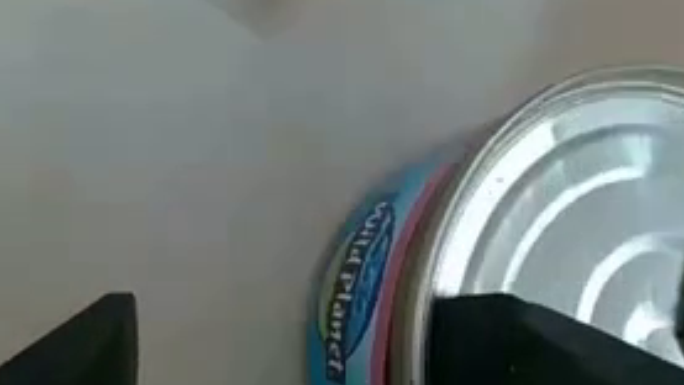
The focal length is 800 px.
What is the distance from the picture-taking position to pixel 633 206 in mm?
110

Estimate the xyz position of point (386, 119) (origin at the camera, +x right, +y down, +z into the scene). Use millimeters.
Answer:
(6, -11, 117)

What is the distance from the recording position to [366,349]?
10.3 centimetres

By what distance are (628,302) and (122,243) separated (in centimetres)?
6.6

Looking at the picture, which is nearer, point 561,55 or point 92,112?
point 92,112

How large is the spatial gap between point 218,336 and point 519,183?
0.044 meters

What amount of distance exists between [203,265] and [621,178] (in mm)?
56

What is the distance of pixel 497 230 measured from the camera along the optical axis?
0.103m

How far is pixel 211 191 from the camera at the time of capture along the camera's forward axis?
107 mm

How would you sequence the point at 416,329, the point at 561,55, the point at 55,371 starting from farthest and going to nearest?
the point at 561,55 > the point at 416,329 > the point at 55,371

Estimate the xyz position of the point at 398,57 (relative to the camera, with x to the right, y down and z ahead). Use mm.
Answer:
(8, -20, 118)

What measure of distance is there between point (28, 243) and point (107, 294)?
1.2 cm

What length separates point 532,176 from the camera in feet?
0.345

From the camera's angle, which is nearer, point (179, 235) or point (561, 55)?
point (179, 235)

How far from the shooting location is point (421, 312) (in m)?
0.098

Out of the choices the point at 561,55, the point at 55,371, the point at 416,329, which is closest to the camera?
the point at 55,371

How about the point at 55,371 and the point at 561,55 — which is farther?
the point at 561,55

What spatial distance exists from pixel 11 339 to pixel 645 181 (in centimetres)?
8.5

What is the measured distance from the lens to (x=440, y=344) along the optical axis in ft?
0.326

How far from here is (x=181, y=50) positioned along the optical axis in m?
0.106

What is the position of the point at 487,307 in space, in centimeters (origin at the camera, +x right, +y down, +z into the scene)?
(1.7, 1.4, 10.0)

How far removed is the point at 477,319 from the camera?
97mm

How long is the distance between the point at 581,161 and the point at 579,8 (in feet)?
0.112
